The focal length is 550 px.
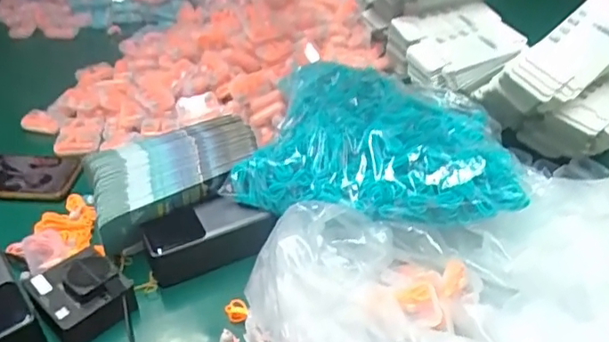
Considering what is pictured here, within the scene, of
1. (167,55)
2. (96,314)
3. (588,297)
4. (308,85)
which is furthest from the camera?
(167,55)

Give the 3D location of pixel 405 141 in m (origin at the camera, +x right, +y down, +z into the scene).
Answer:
(0.102, -0.030, 0.554)

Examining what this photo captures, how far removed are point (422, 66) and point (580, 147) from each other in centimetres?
22.8

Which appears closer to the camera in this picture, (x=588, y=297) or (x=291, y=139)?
(x=588, y=297)

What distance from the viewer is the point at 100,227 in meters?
0.527

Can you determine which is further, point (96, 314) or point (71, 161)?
point (71, 161)

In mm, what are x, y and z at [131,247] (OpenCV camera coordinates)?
(-179, 79, 565)

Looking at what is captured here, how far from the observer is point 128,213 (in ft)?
1.729

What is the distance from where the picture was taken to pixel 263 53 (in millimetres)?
736

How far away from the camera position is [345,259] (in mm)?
462

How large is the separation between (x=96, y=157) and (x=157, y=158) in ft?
0.224

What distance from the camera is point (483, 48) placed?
0.814 metres

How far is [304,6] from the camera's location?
0.826 m

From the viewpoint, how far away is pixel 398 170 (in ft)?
1.720

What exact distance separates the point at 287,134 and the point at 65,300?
0.857ft

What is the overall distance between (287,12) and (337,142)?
38.4 centimetres

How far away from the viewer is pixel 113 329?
51.1 centimetres

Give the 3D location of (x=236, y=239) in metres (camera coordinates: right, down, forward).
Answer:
(-0.068, 0.068, 0.550)

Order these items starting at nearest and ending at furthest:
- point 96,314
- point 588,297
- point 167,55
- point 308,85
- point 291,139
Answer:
point 588,297 < point 96,314 < point 291,139 < point 308,85 < point 167,55

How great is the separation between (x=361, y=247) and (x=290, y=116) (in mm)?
177

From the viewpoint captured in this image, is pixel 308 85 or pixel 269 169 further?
pixel 308 85

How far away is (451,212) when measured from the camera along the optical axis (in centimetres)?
51.3

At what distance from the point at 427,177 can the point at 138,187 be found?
28.4 cm
